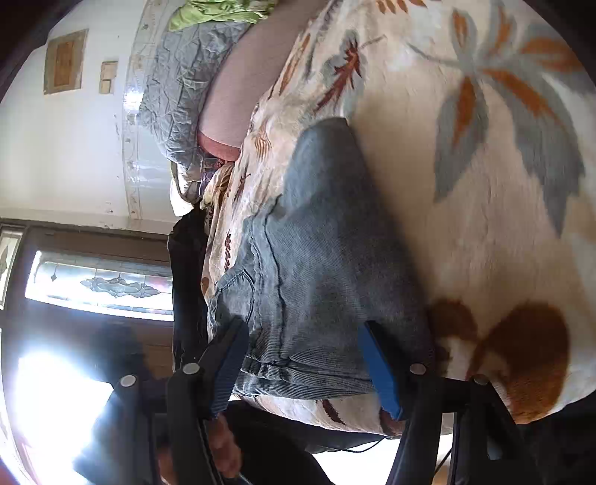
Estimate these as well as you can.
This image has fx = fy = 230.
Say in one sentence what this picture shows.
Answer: An open gripper reaches toward a folded grey garment on a leaf-patterned blanket in a room with a bright window.
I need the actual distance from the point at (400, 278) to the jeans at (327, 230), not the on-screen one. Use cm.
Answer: 5.5 cm
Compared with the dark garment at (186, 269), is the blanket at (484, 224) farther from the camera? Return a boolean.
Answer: false
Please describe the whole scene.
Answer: A folded grey garment that looks like jeans lies on a cream blanket with a brown and grey leaf pattern, with a gripper's two open fingers in front of it. A grey quilt, a pinkish rounded item and a bright green cloth are piled further back. The view is tilted, and a bright window and a pale wall show on the left.
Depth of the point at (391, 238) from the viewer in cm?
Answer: 11.1 cm
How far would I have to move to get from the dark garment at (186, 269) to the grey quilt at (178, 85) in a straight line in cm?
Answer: 63.5 cm
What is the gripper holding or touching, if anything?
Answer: It appears open and holding nothing, with its fingers by the grey garment.
